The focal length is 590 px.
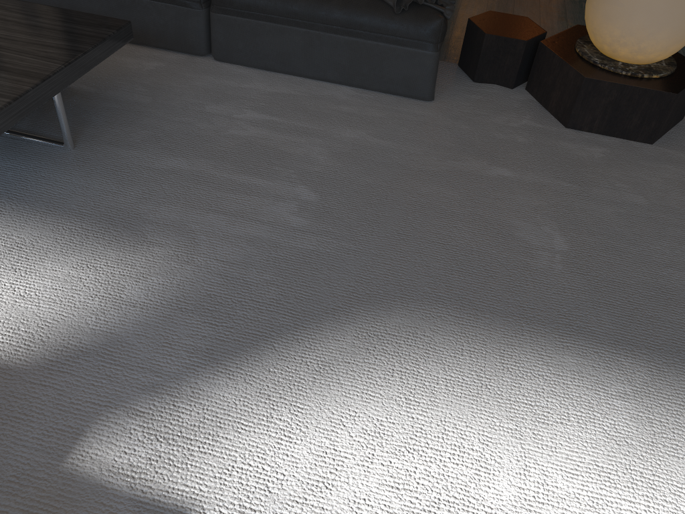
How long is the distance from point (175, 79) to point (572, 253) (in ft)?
5.84

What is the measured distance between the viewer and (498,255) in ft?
6.11

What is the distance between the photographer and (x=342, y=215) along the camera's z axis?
1947mm

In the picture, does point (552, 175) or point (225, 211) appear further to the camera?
point (552, 175)

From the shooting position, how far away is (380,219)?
6.40 feet

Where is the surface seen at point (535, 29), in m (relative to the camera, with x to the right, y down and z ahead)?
(0.89, -1.05, 2.73)

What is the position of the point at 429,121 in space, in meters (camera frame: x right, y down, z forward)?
(0.36, -0.56, 2.47)

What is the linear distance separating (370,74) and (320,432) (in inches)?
67.9

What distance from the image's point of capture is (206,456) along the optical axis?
128 cm

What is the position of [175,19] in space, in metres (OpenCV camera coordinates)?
(-0.75, -1.06, 2.66)

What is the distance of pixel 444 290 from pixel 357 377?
1.37 ft

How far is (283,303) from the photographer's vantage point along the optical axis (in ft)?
5.36

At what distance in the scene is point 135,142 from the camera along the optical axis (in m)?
2.16

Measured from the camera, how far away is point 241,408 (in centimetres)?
138

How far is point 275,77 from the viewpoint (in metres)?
2.66

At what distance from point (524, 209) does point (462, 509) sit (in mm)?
1136

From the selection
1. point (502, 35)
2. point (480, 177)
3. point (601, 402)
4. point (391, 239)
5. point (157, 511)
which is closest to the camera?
point (157, 511)

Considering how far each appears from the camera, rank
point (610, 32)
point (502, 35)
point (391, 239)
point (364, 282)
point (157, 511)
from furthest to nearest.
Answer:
point (502, 35) → point (610, 32) → point (391, 239) → point (364, 282) → point (157, 511)

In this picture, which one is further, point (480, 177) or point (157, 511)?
point (480, 177)

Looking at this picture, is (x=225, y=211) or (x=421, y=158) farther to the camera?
(x=421, y=158)

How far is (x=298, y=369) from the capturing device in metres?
1.47

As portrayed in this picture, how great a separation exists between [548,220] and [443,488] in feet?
3.58

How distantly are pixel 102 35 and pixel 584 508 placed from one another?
2.07 m
